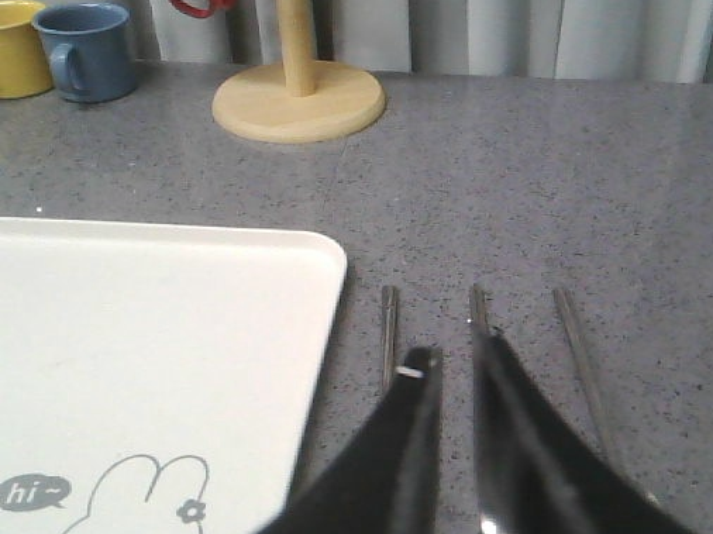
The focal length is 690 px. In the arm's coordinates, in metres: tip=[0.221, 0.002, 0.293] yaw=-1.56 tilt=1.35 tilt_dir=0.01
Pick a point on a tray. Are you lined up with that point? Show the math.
Tray: pixel (157, 351)
Where the gripper would land if lowered vertically: below the picture
Gap right in the picture ~ -0.160 m
Gap up in the picture ~ 0.187 m
Picture right, in the arm's axes = (cos(yaw), sin(yaw)) = (cos(-1.56), sin(-1.56)) = (0.011, -1.000)
Picture up, in the arm's axes = (-sin(yaw), cos(yaw)) = (1.000, 0.011)
Move = gap right * picture right + gap up * picture up = -0.160 * (0.011, -1.000) + 0.187 * (1.000, 0.011) = (0.185, 0.162) m
New position = tip + move = (0.221, 0.002) + (0.185, 0.162) = (0.406, 0.164) m
Distance to move = sqrt(0.185**2 + 0.162**2) = 0.246 m
Lined up (within 0.02 m)? 0.246 >= 0.02, so no
